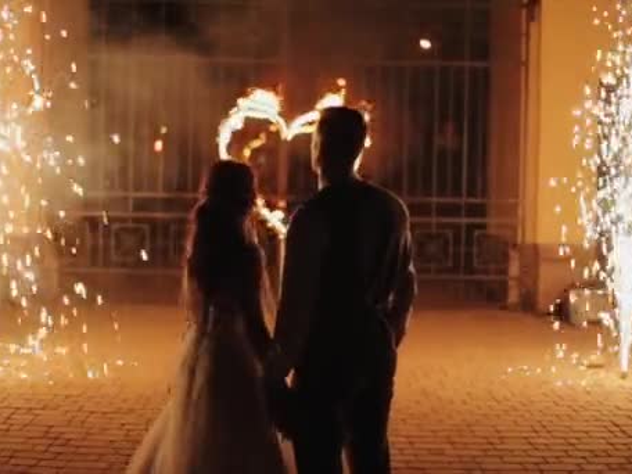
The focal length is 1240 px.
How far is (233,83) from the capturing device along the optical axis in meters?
16.5

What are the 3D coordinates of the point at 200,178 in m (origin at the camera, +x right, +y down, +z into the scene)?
(-1.53, -0.78, 16.37)

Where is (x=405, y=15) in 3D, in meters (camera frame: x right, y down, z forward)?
(1.25, -3.09, 17.38)

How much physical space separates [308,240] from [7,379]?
16.0 feet

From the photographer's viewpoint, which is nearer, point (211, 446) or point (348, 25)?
point (211, 446)

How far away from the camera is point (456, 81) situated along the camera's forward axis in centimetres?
1714

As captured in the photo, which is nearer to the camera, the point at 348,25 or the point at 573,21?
the point at 573,21

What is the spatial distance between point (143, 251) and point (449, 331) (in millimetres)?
3332

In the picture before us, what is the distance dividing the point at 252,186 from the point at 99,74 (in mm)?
9266

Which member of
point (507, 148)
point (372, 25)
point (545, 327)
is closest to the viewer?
point (545, 327)

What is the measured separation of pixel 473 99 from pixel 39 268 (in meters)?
6.49

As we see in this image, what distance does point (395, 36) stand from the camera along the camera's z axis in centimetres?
1712

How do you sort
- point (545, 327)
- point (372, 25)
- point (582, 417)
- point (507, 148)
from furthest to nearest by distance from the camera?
point (372, 25)
point (507, 148)
point (545, 327)
point (582, 417)

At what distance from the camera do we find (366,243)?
184 inches

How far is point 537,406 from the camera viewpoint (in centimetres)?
837

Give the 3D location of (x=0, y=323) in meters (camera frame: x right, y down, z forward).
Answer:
(-2.91, 0.80, 11.41)

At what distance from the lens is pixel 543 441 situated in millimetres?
7385

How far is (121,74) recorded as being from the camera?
47.7 feet

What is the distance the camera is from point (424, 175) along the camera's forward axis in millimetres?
17525

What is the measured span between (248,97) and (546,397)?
304cm

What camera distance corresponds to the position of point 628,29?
1085cm

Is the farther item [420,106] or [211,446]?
[420,106]

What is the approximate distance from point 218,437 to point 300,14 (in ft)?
36.5
